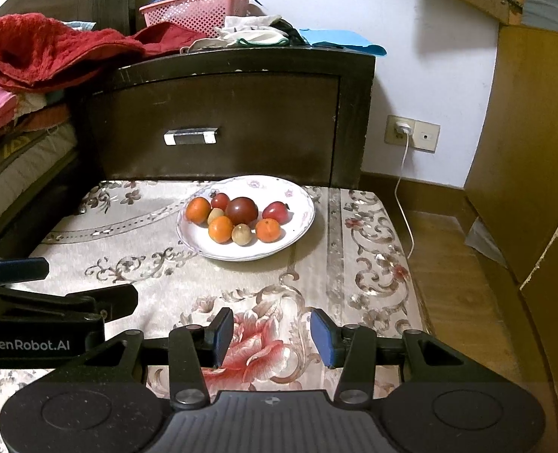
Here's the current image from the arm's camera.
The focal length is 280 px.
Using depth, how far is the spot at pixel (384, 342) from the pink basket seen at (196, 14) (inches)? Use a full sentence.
The real-world distance between the spot at pixel (384, 342) and the pink basket seen at (196, 14) is approximately 27.0 in.
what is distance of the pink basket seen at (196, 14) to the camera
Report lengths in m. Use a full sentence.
The z-distance from the camera to the pink basket seen at (196, 14) is 0.473 m.
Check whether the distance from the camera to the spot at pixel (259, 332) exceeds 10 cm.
Yes.
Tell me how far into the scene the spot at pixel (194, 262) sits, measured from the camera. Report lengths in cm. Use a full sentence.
The distance between the lens and the spot at pixel (194, 262) is 33.9 cm.
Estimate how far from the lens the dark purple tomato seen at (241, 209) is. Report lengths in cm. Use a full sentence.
The range from the camera to the dark purple tomato seen at (241, 209) is 34.9 cm.
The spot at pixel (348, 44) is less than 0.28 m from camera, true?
No.
